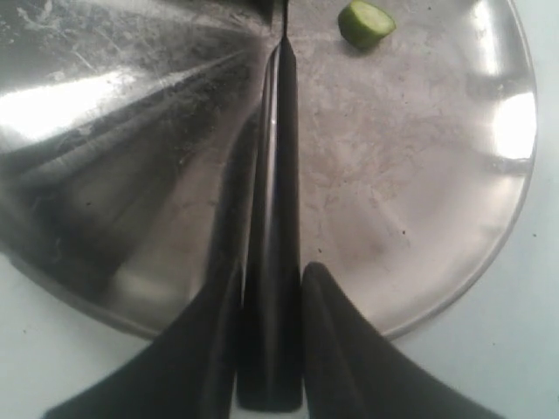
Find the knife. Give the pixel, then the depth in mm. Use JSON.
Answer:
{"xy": [277, 175], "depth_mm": 133}

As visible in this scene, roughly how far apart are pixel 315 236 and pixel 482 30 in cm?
14.4

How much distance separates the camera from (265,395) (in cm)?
10.2

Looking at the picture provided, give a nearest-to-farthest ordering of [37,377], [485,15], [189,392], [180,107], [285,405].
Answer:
[189,392], [285,405], [37,377], [180,107], [485,15]

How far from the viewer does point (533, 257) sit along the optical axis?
202mm

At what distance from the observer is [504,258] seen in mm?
197

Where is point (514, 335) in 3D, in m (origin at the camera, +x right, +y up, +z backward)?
(0.101, -0.062, -0.187)

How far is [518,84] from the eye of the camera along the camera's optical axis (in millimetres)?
218

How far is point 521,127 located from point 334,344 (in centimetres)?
18.1

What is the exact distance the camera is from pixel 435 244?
0.183 metres

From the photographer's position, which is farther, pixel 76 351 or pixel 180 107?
pixel 180 107

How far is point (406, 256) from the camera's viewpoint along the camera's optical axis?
0.584ft

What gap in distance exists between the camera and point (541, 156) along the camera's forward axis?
0.221m

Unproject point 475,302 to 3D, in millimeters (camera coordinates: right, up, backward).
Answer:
(84, -48, -185)

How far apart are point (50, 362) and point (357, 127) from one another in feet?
0.466

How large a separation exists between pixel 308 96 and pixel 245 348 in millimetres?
112

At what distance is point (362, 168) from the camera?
184 mm

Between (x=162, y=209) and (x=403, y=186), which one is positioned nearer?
(x=162, y=209)
